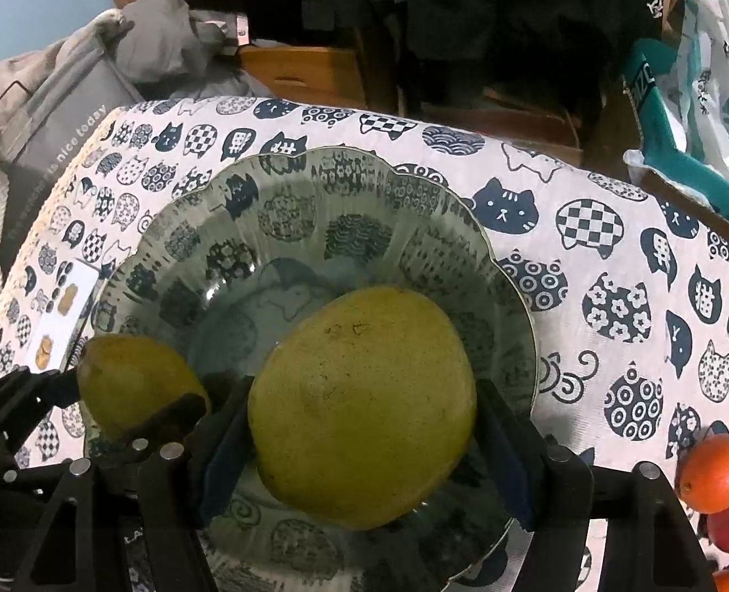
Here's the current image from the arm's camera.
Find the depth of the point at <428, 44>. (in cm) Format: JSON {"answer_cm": 32.2}
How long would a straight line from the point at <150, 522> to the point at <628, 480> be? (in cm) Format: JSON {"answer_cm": 11.3}
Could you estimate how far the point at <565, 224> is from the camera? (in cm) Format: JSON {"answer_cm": 16.6}
